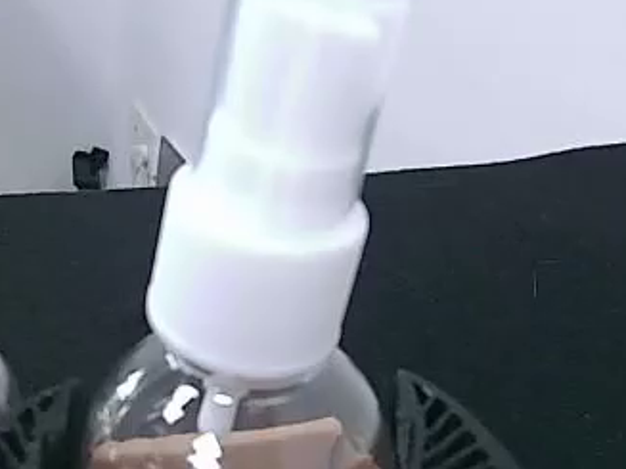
shallower of pixel [150, 4] and pixel [94, 16]	pixel [150, 4]
Euclidean distance pixel [16, 152] to pixel [150, 4] (meters)	0.64
pixel [391, 200] distance to camera (meters)	0.40
pixel [16, 152] depth (meters)	1.73
dist pixel [391, 200] to pixel [443, 87] (meters)	0.30
far object pixel [443, 87] vs pixel [90, 152]	pixel [90, 152]
